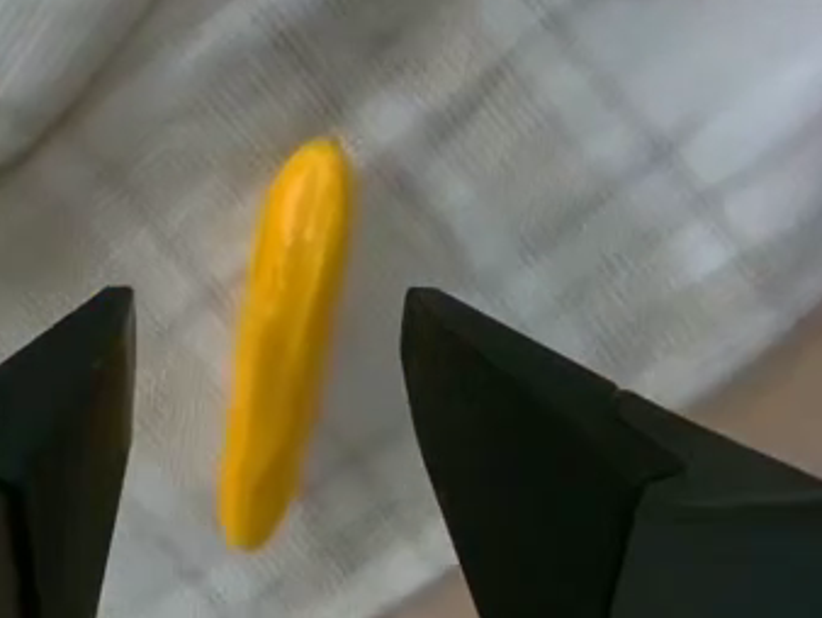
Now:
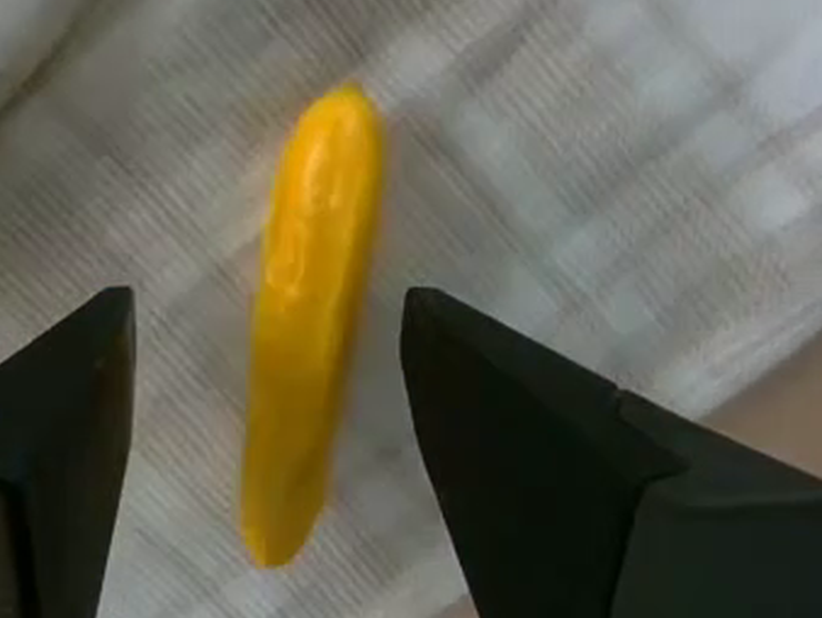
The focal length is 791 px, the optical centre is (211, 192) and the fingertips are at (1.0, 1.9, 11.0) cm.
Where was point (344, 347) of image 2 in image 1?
[313, 362]
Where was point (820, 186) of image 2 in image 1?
[739, 241]
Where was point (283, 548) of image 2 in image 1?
[256, 535]
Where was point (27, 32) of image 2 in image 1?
[55, 83]
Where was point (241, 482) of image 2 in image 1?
[221, 477]
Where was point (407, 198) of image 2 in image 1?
[374, 234]
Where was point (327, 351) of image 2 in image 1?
[298, 365]
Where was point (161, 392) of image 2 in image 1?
[156, 396]
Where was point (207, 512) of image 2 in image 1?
[191, 502]
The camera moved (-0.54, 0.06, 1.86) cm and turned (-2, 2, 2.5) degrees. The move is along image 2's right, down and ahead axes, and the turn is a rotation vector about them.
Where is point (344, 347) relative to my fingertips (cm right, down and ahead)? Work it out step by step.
Match in image 1: (313, 362)
Lens distortion: small
Without the rotation = (313, 362) rotated by (2, -2, -2.5) degrees = (291, 329)
Shift in x = 291 - 344 = -53 px
Pixels from centre = 291 - 211 = 80 px
Depth = (focal length * move right - pixels from centre * move ahead) / shift = (791 * (-0.54) - 80 * 1.86) / (-53) = (-427.14 - 148.8) / (-53) = -575.94 / (-53) = 10.9 cm
Right of the camera = (x - centre x) * depth / focal length = (344 - 211) * 10.9 / 791 = 1.8 cm
Down from the camera = (y - centre y) * depth / focal length = (347 - 192) * 10.9 / 791 = 2.1 cm
From the fingertips = (right, down, depth) - fingertips = (1.8, 2.1, 10.9) - (1.0, 1.9, 11.0) = (0.8, 0.2, -0.1) cm
Would the fingertips close on that exact spot? yes
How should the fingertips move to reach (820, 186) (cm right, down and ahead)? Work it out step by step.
Match in image 1: (739, 241)
Lens distortion: small
Without the rotation = (739, 241) rotated by (2, -2, -2.5) degrees = (700, 191)
Shift in x = 700 - 820 = -120 px
Pixels from centre = 700 - 211 = 489 px
Depth = (focal length * move right - pixels from centre * move ahead) / shift = (791 * (-0.54) - 489 * 1.86) / (-120) = (-427.14 - 909.54) / (-120) = -1336.68 / (-120) = 11.1 cm
Right of the camera ~ 8.7 cm
Down from the camera ~ -0.1 cm
From the fingertips = (right, down, depth) - fingertips = (8.7, -0.1, 11.1) - (1.0, 1.9, 11.0) = (7.7, -2.0, 0.1) cm
Would the fingertips close on that exact spot? no
